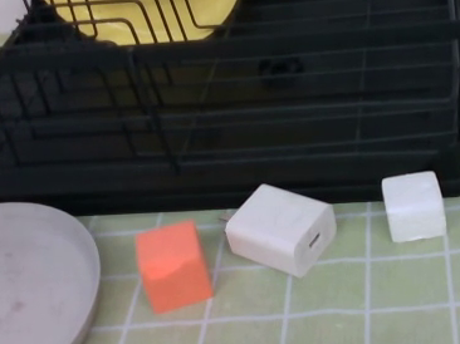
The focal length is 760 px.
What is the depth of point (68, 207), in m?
0.54
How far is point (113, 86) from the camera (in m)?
0.64
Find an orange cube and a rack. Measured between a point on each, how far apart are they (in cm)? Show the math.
Orange cube: pixel (171, 259), depth ≈ 45.3 cm
Rack: pixel (329, 88), depth ≈ 61.0 cm
Gap across the image ≈ 15.0 cm
Depth gap = 61.0 - 45.3 = 15.7 cm
Straight-line distance = √(gap across the image² + depth gap²) = √(15.0² + 15.7²) = 21.7 cm
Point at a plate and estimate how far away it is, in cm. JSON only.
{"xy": [14, 265], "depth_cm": 51.5}
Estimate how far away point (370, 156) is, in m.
0.51
